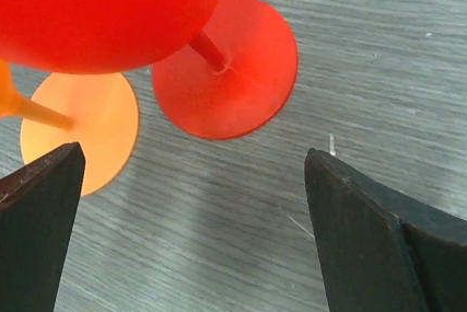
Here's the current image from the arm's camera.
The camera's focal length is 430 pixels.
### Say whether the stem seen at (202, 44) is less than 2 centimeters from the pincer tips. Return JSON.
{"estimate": false}

